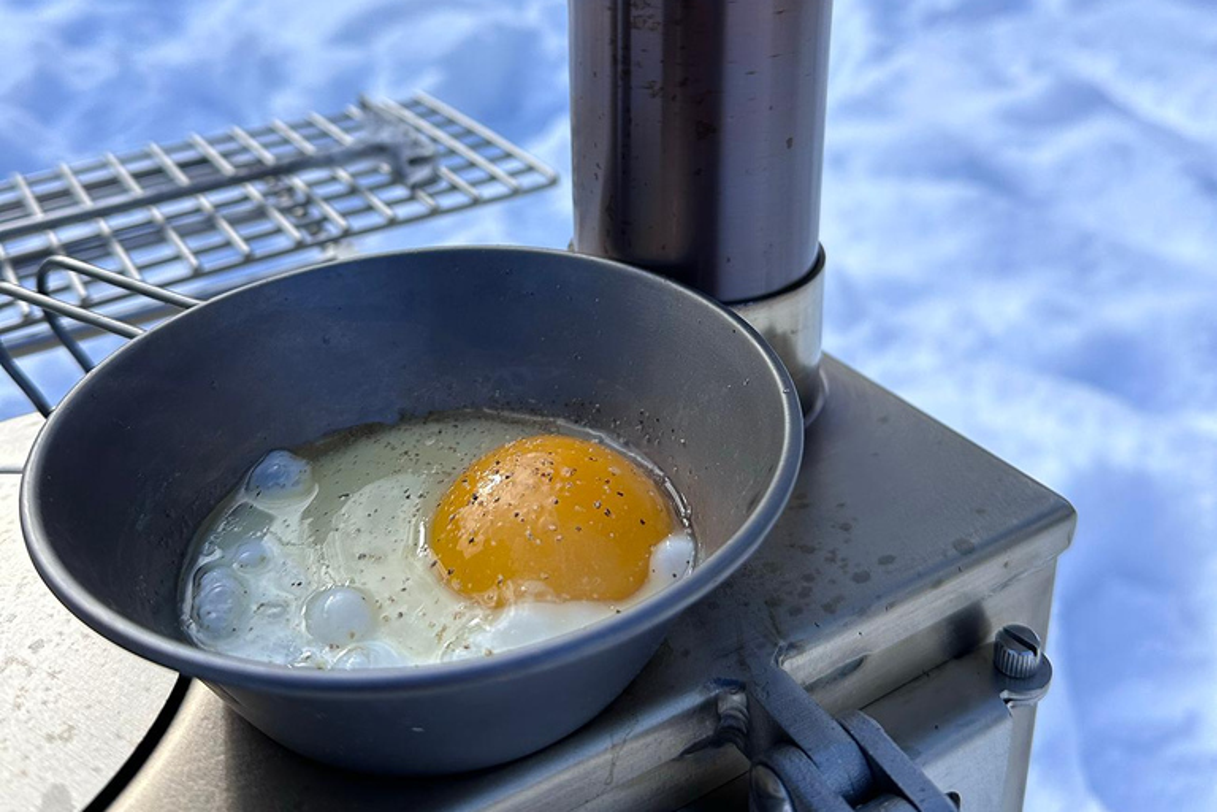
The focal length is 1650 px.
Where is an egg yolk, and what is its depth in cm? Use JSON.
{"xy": [549, 524], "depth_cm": 26.1}
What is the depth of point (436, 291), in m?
0.289
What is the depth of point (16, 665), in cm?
26.4
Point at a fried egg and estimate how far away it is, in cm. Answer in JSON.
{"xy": [430, 546], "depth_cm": 27.3}
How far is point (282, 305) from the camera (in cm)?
28.0
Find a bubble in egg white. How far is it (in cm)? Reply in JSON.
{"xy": [219, 601], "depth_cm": 25.8}
